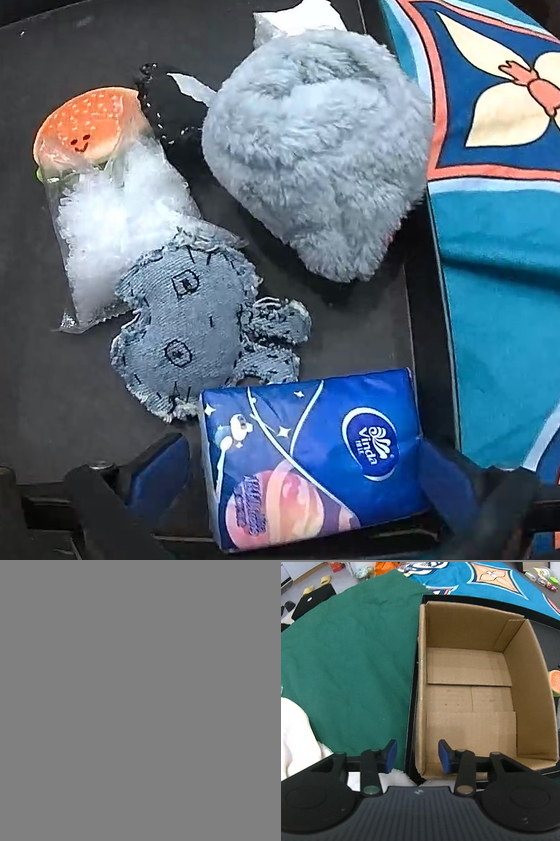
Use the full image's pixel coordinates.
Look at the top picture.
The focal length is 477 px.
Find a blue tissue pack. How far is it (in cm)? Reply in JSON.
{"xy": [313, 459], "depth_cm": 14.2}
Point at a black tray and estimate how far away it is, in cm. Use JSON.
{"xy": [0, 303], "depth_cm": 18.2}
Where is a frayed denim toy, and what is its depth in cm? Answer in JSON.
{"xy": [192, 334], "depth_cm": 15.5}
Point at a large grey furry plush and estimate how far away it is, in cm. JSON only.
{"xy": [320, 156], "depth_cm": 13.7}
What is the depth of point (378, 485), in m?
0.141
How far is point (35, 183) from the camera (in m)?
0.205
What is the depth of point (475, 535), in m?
0.067
